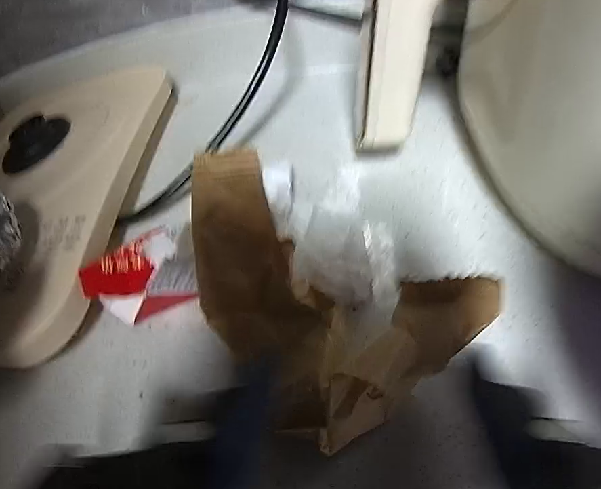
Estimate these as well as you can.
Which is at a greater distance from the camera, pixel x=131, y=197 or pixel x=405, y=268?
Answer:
pixel x=131, y=197
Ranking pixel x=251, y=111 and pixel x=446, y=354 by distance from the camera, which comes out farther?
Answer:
pixel x=251, y=111
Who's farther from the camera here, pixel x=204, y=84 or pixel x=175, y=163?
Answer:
pixel x=204, y=84
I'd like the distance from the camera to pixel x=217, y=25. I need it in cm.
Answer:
26.6
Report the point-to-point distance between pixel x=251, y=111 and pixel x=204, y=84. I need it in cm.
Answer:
6.2
